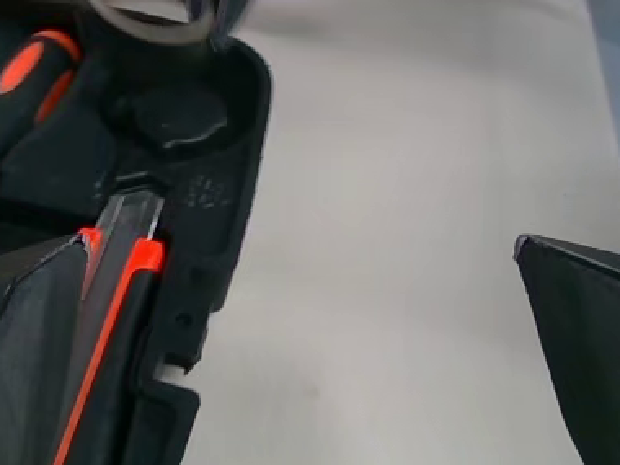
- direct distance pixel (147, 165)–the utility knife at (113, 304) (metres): 0.053
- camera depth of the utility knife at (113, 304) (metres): 0.180
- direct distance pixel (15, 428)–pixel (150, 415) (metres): 0.096
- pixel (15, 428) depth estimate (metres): 0.070
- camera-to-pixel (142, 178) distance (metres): 0.208
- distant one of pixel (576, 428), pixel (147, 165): pixel (147, 165)
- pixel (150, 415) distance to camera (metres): 0.163
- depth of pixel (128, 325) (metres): 0.177
